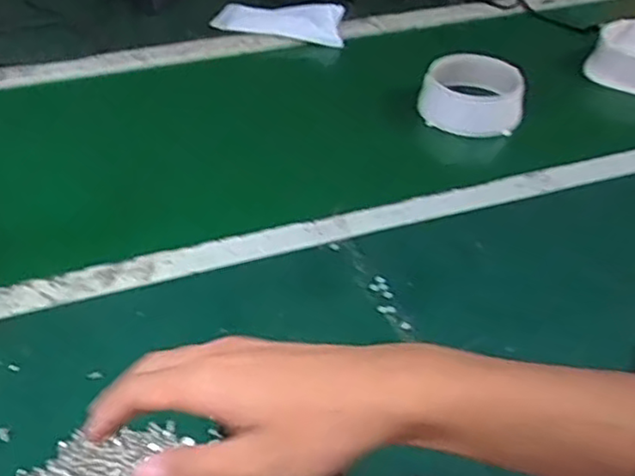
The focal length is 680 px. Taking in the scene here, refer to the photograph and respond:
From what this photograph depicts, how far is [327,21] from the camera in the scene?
0.996m

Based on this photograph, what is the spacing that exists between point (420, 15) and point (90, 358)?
0.782 m

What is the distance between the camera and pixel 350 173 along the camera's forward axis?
93.1 cm

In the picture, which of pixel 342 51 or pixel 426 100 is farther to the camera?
pixel 342 51

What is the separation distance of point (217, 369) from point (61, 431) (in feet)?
0.758

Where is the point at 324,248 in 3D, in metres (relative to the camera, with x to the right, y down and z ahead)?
(0.007, 0.010, 0.659)

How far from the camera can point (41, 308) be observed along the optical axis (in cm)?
58.3

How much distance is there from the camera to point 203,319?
22.84 inches

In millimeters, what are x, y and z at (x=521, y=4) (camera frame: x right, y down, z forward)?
(331, -380, 1110)

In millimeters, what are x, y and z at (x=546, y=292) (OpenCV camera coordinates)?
(209, 50, 628)

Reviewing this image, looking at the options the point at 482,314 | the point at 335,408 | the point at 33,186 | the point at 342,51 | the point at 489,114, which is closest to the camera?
the point at 335,408

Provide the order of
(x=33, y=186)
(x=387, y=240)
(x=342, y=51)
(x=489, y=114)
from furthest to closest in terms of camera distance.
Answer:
(x=342, y=51), (x=33, y=186), (x=489, y=114), (x=387, y=240)

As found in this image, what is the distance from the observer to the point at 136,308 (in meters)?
0.595

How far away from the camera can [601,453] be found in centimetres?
30.1

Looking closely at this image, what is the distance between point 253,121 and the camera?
3.039 feet

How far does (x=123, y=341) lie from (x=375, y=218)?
0.284 metres

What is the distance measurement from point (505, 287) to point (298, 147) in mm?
398

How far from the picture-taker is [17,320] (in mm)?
573

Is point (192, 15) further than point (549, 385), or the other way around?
point (192, 15)

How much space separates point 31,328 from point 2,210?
1.281 ft

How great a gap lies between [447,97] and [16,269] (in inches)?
24.30

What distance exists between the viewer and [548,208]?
28.41 inches

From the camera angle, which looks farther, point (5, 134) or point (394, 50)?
point (394, 50)
